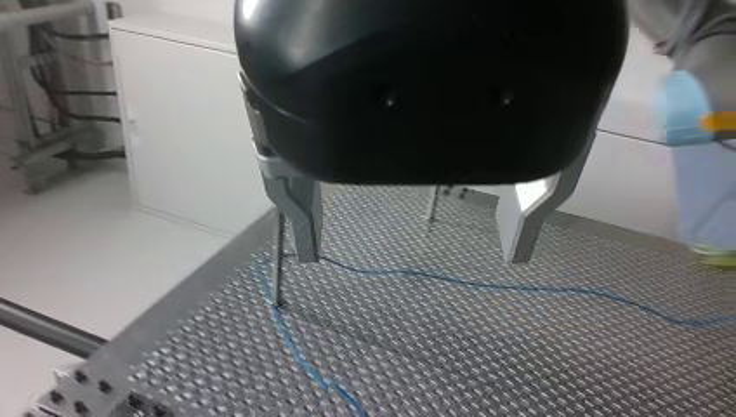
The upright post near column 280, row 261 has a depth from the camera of 64.1 centimetres.
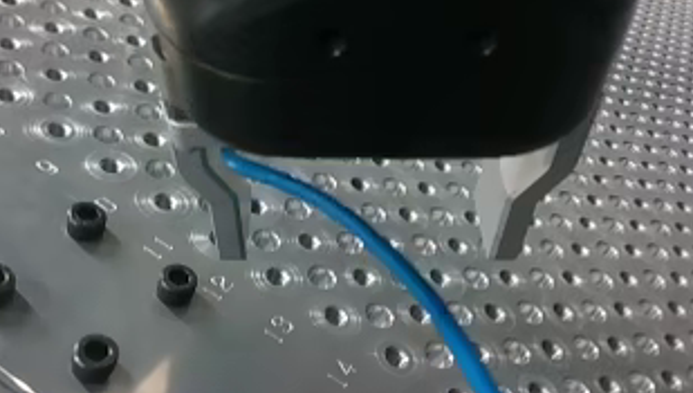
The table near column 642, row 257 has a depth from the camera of 27.5 centimetres.
